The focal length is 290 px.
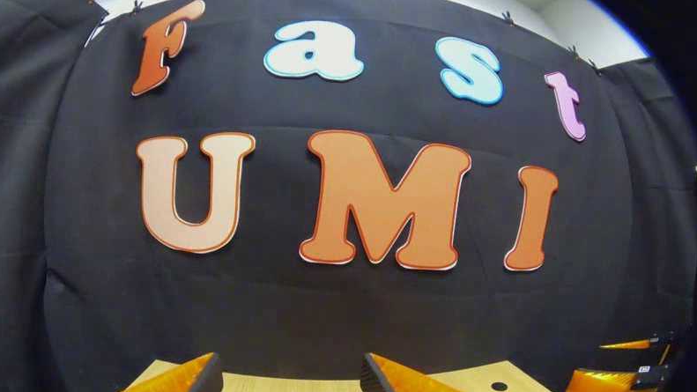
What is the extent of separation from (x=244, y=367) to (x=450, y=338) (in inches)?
22.56

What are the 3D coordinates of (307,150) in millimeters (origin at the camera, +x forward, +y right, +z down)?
(614, -88, -116)

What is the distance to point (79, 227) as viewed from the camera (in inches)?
19.18

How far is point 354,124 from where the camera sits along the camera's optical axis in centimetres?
63.0

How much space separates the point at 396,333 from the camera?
0.626 meters

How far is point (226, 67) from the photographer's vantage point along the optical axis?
2.018ft

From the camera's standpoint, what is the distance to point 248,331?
23.83 inches

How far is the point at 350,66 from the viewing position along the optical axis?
632mm

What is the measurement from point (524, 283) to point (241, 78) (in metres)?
0.922

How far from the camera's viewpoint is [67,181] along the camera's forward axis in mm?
477

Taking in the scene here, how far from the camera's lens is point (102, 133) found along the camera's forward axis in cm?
55.5

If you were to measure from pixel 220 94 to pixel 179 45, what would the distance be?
27.0cm

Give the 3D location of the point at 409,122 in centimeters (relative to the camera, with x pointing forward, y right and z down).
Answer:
(63.2, 14.6, -19.7)

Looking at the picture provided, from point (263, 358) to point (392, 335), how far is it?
0.355m

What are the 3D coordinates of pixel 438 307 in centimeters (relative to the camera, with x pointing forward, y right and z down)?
(61.8, 23.2, 29.5)

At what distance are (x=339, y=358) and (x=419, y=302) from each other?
273 millimetres

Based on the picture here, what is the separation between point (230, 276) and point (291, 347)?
0.268 m

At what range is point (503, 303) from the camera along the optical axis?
61.0 centimetres
